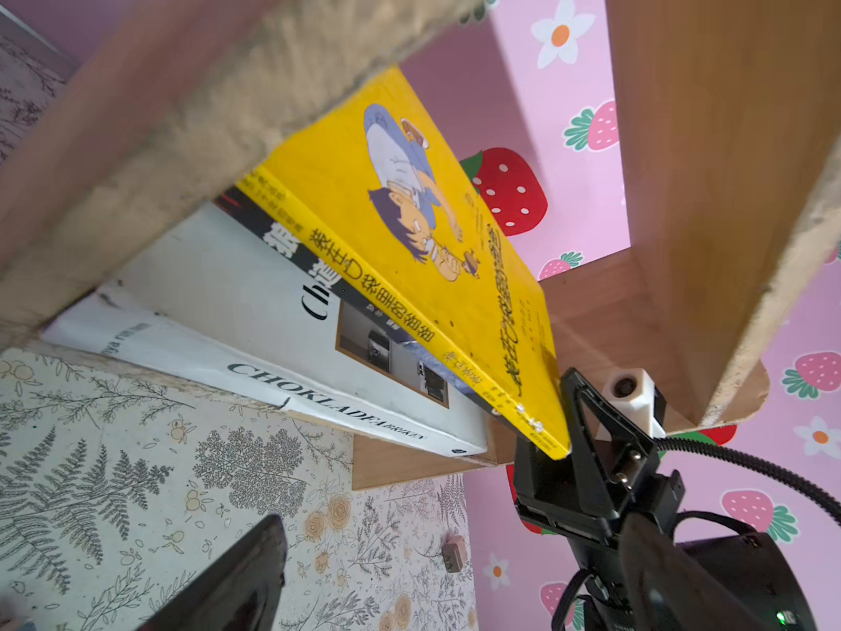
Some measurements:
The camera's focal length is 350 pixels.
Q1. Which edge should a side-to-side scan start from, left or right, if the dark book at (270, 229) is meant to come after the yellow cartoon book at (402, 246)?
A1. right

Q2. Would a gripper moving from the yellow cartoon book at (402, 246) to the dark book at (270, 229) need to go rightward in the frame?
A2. no

